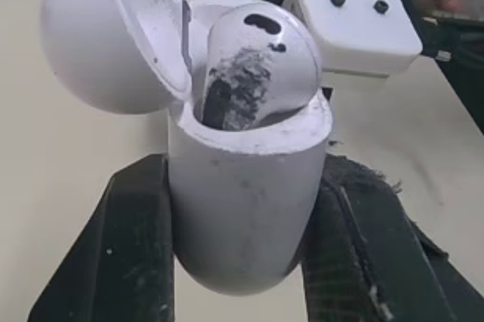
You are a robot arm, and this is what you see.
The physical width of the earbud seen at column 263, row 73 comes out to 1.4 centimetres.
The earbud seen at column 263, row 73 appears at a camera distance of 7.1 centimetres.
